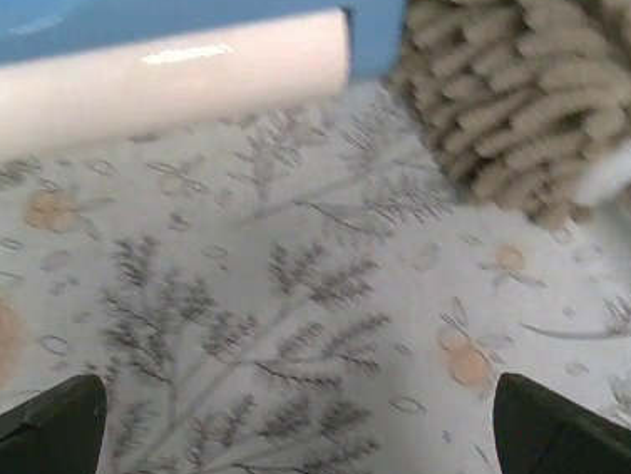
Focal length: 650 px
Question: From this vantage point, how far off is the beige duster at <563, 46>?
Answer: 19.0 cm.

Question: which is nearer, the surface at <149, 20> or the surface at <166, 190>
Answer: The surface at <149, 20>.

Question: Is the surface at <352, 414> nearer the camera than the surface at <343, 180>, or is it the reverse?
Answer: The surface at <352, 414>.

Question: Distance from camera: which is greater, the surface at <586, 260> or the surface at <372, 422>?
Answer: The surface at <586, 260>.

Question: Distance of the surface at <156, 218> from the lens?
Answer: 21.4 cm.

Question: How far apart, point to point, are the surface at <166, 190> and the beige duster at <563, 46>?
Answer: 12.8 cm.

